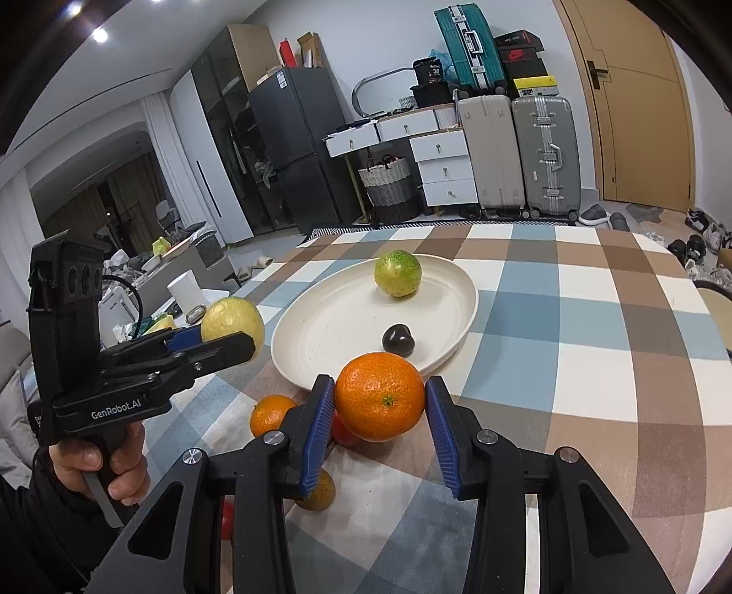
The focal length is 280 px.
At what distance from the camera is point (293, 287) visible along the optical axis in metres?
0.43

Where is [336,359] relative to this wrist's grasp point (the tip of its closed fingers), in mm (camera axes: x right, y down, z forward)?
(-40, 5, 130)

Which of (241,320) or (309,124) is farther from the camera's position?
(309,124)

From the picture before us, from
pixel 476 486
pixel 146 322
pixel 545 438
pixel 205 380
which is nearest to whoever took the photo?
pixel 476 486

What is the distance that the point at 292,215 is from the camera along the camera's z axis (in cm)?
258.8

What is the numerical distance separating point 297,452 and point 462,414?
55mm

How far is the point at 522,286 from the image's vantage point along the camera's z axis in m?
0.27

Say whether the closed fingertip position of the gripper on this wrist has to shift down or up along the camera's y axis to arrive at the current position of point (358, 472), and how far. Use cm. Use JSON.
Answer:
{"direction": "down", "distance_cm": 6.7}

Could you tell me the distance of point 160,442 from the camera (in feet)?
0.74

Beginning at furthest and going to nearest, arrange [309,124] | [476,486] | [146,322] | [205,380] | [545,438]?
[309,124]
[146,322]
[205,380]
[545,438]
[476,486]

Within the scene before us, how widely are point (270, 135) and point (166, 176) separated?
2064mm

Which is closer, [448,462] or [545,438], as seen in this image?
[448,462]

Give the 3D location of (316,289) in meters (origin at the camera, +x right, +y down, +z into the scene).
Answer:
(-0.076, -0.033, 0.339)

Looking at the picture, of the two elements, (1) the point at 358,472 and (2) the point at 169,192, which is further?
(2) the point at 169,192

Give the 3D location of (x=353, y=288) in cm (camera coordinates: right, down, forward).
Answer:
(-3.1, -3.4, 34.7)

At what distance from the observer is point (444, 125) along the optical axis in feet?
4.79

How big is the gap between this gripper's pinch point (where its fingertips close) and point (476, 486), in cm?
7.2

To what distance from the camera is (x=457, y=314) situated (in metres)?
0.26

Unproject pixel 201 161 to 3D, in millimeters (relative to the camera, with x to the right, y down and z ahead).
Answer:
(-2227, -1947, 2600)

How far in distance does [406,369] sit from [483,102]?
1758mm

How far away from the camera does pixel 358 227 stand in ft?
7.41

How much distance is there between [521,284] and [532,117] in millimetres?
1526

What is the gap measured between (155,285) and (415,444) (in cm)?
147.4

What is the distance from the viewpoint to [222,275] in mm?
1752

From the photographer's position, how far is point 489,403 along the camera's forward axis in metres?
0.18

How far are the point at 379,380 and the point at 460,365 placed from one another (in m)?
0.12

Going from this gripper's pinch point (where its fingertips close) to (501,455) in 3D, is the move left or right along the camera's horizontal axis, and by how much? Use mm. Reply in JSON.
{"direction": "right", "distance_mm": 33}
